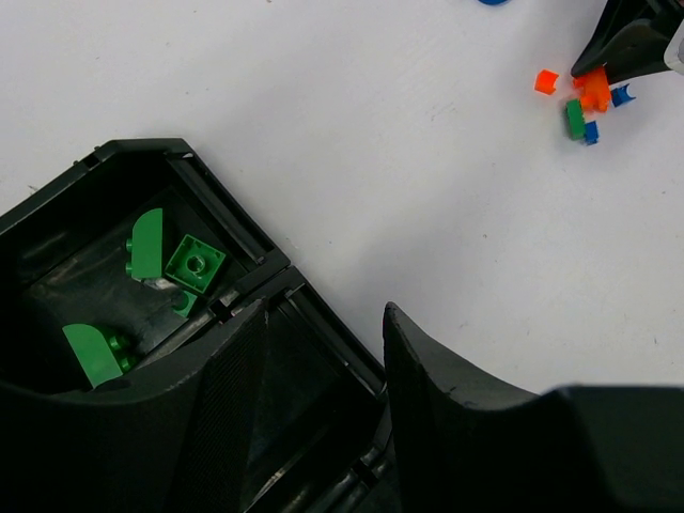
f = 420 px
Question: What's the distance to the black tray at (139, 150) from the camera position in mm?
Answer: around 254 millimeters

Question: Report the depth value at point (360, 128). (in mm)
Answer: around 347 millimeters

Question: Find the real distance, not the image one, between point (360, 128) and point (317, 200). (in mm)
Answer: around 72 millimeters

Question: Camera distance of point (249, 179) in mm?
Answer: around 328 millimeters

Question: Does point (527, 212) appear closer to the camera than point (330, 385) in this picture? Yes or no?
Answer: no

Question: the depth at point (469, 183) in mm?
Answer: around 355 millimeters

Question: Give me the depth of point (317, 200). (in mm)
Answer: around 334 millimeters

